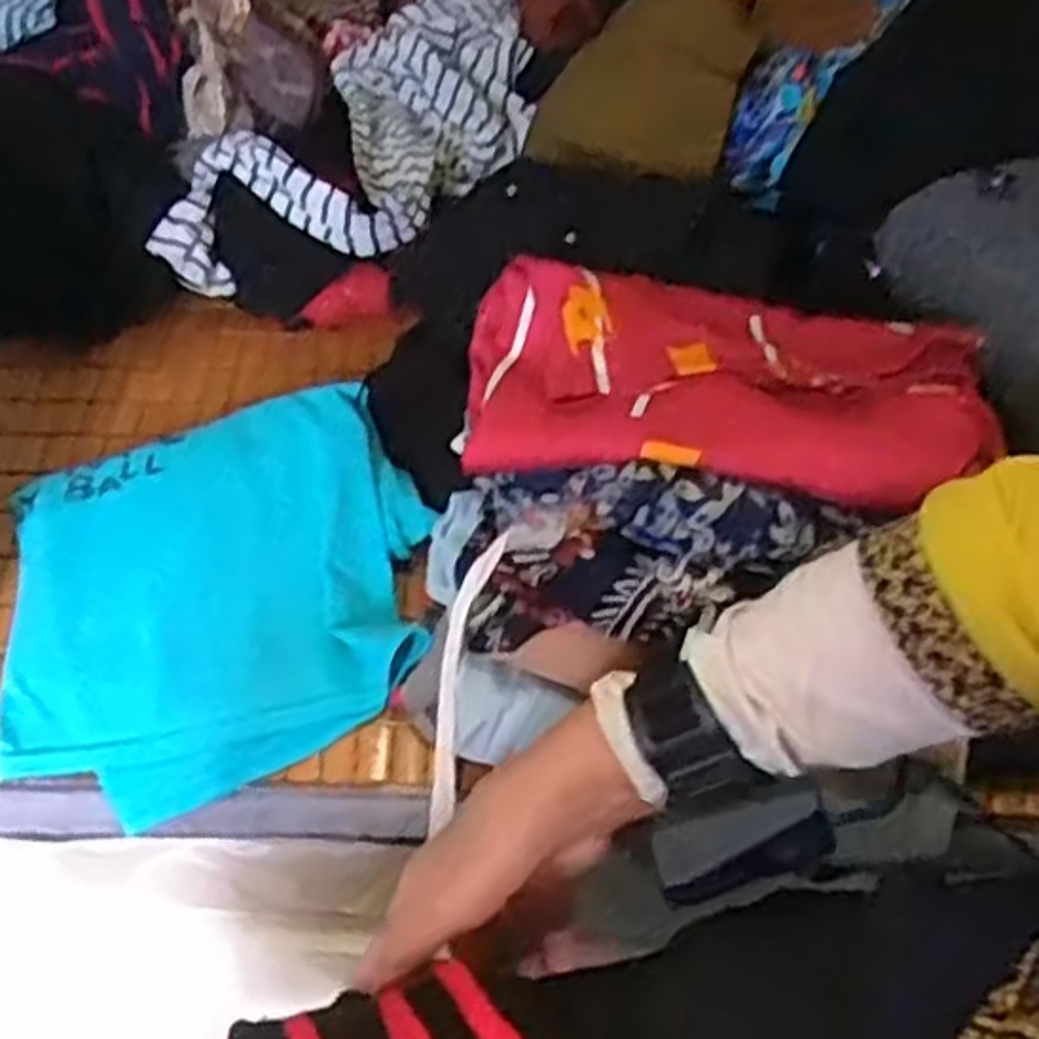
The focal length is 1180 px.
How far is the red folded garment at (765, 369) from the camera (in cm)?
58.6
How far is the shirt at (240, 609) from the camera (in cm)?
68.4
